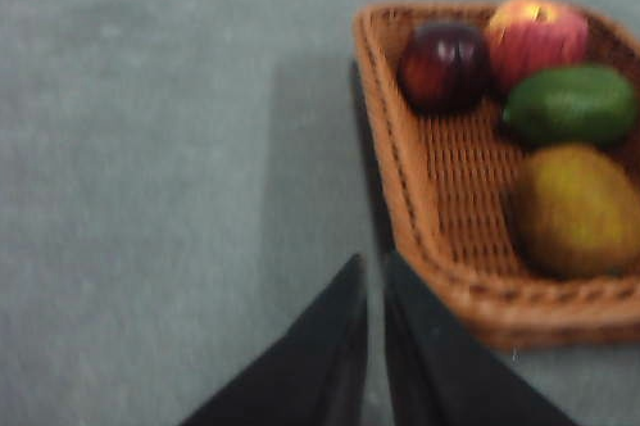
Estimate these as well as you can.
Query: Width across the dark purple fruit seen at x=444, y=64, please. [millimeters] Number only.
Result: 62
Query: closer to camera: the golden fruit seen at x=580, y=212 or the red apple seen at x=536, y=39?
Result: golden fruit
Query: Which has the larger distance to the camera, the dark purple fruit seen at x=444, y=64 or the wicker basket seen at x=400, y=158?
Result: dark purple fruit
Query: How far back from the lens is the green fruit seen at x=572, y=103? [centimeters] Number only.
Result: 34.2
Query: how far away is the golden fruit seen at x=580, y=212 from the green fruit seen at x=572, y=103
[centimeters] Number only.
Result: 10.0
